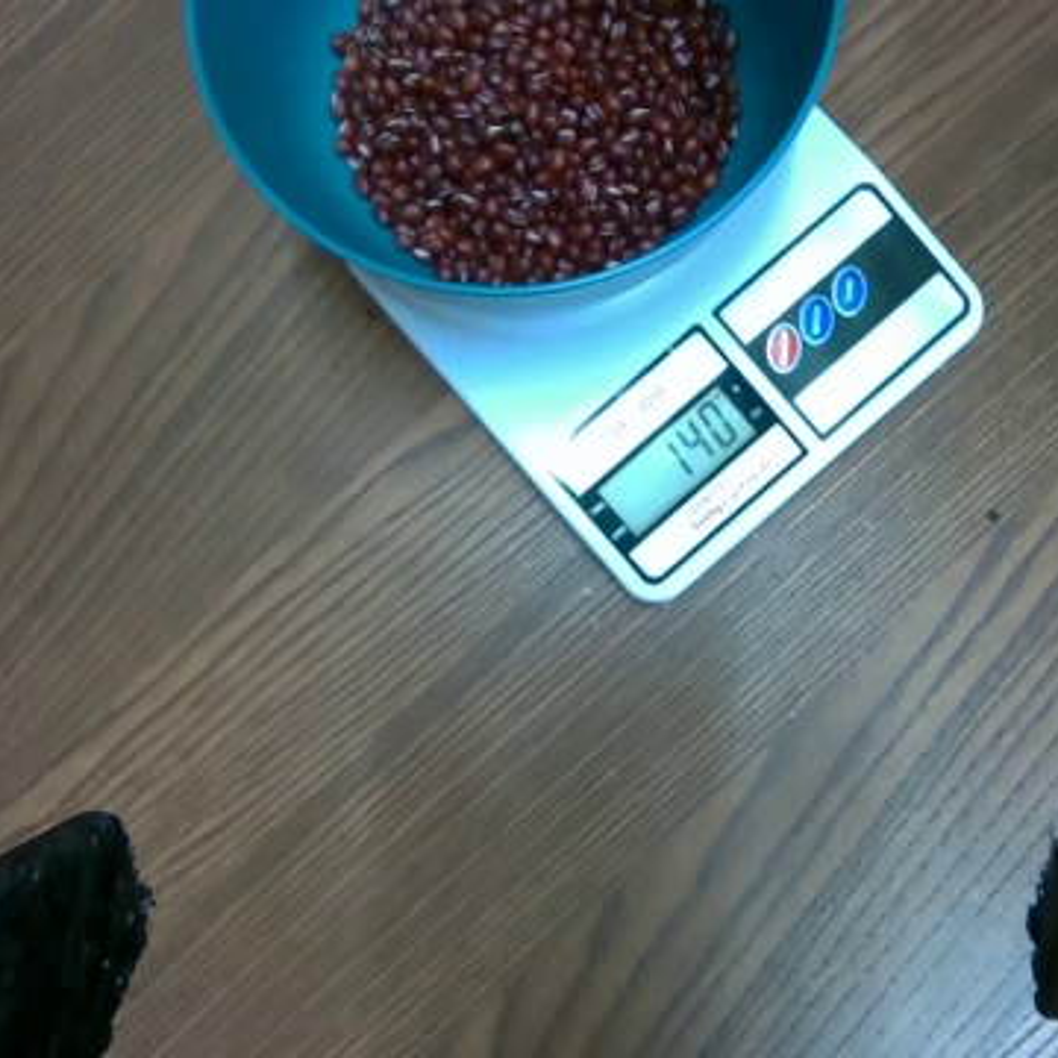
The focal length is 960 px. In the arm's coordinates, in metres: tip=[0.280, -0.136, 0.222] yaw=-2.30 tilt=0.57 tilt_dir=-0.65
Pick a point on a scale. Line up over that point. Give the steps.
Scale: pixel (671, 386)
Spot straight below the gripper: (637, 705)
Gap right in the picture ≈ 0.012 m
Gap up in the picture ≈ 0.104 m
Picture right, in the arm's axes = (cos(yaw), sin(yaw)) = (cos(-2.30), sin(-2.30)) = (-0.666, -0.746)
Picture up, in the arm's axes = (-sin(yaw), cos(yaw)) = (0.746, -0.666)
Move = gap right × picture right + gap up × picture up = 0.012 × (-0.666, -0.746) + 0.104 × (0.746, -0.666) = (0.070, -0.078) m
Goal = tip + move = (0.280, -0.136) + (0.070, -0.078) = (0.350, -0.214) m
Distance to move = √(0.070² + (-0.078)²) = 0.105 m
Lined up before moving (within 0.02 m)? 0.105 ≥ 0.02, so no
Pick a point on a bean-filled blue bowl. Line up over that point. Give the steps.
Bean-filled blue bowl: pixel (265, 60)
Spot straight below the gripper: (637, 705)
Gap right in the picture ≈ -0.104 m
Gap up in the picture ≈ 0.184 m
Picture right, in the arm's axes = (cos(yaw), sin(yaw)) = (cos(-2.30), sin(-2.30)) = (-0.666, -0.746)
Picture up, in the arm's axes = (-sin(yaw), cos(yaw)) = (0.746, -0.666)
Move = gap right × picture right + gap up × picture up = -0.104 × (-0.666, -0.746) + 0.184 × (0.746, -0.666) = (0.207, -0.045) m
Goal = tip + move = (0.280, -0.136) + (0.207, -0.045) = (0.487, -0.181) m
Distance to move = √(0.207² + (-0.045)²) = 0.212 m
Lined up before moving (within 0.02 m)? 0.212 ≥ 0.02, so no
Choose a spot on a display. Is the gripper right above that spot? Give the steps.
Display: pixel (703, 439)
Spot straight below the gripper: (637, 705)
Gap right in the picture ≈ 0.021 m
Gap up in the picture ≈ 0.087 m
Picture right, in the arm's axes = (cos(yaw), sin(yaw)) = (cos(-2.30), sin(-2.30)) = (-0.666, -0.746)
Picture up, in the arm's axes = (-sin(yaw), cos(yaw)) = (0.746, -0.666)
Move = gap right × picture right + gap up × picture up = 0.021 × (-0.666, -0.746) + 0.087 × (0.746, -0.666) = (0.051, -0.074) m
Goal = tip + move = (0.280, -0.136) + (0.051, -0.074) = (0.331, -0.210) m
Distance to move = √(0.051² + (-0.074)²) = 0.090 m
Lined up (within 0.02 m)? 0.090 ≥ 0.02, so no
